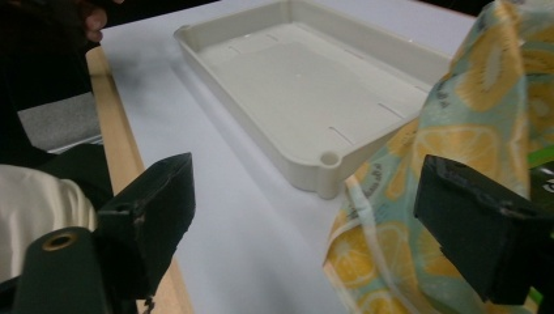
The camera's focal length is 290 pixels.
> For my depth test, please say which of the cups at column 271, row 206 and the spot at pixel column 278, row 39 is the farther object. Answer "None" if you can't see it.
None
